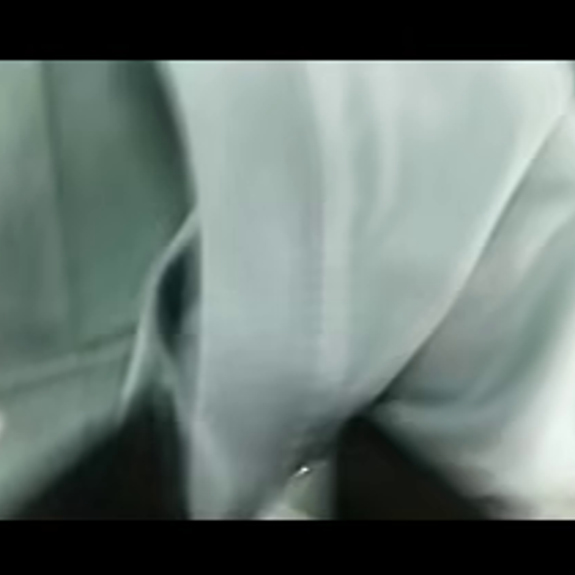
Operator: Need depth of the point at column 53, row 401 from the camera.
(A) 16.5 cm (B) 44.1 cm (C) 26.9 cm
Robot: (A) 16.5 cm
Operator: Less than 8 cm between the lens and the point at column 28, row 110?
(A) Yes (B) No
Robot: (B) No
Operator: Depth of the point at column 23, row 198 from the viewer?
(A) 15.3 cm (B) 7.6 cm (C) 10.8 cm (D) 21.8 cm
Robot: (A) 15.3 cm
